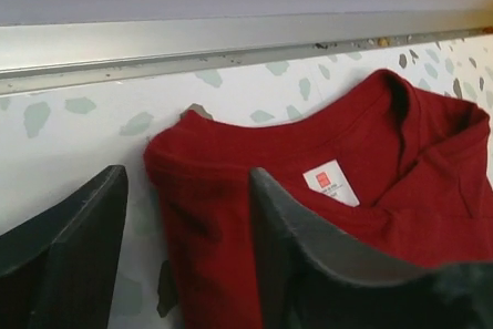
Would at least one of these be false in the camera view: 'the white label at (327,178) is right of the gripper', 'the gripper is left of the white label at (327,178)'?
No
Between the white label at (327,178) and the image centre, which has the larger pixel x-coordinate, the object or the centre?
The object
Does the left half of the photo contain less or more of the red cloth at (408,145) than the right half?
Less
